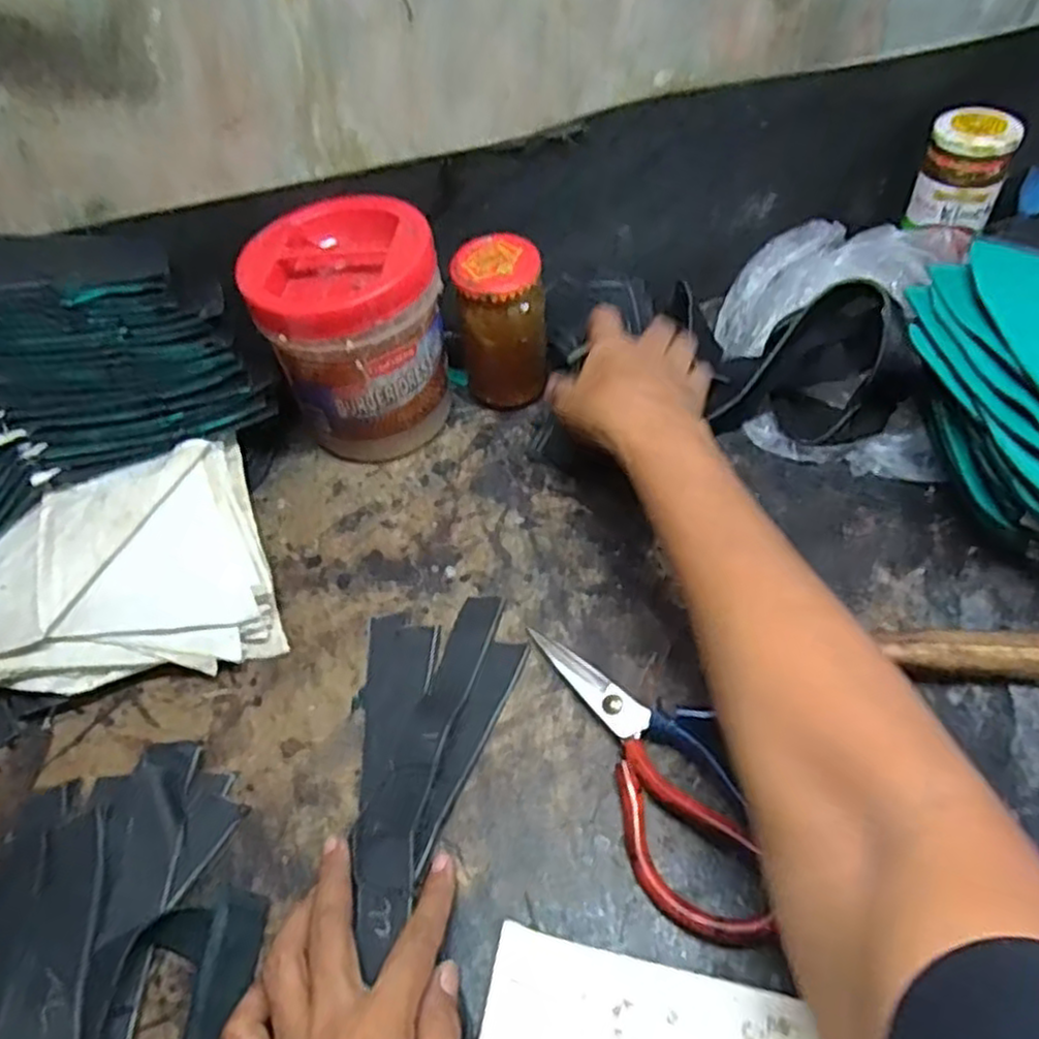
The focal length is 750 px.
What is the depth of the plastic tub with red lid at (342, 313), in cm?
51.6
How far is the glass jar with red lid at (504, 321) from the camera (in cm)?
53.3
